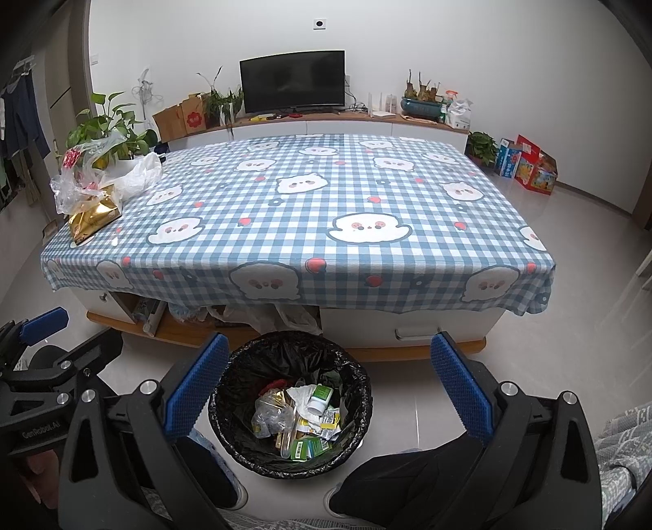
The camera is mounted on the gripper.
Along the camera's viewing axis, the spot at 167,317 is 59.6 centimeters out.
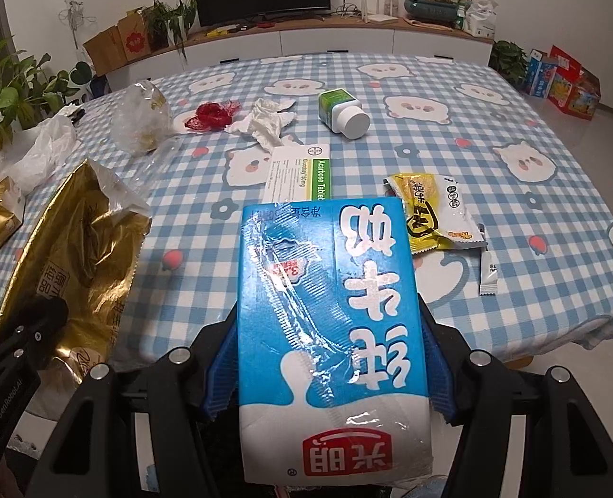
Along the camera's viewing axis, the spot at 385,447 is 7.5 centimeters out.
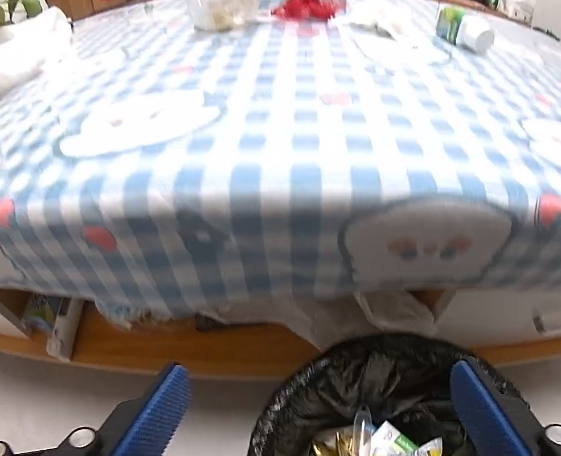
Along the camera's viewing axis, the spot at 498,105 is 23.9 centimeters out.
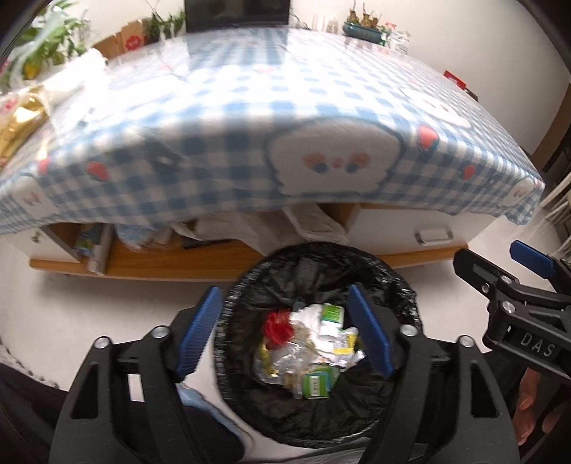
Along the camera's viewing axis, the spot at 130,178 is 14.1 centimeters out.
